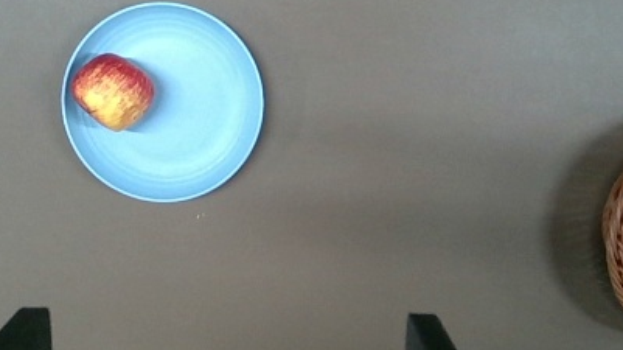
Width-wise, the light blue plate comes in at 19.9 cm.
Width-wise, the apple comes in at 6.9 cm.
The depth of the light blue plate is 62.0 cm.
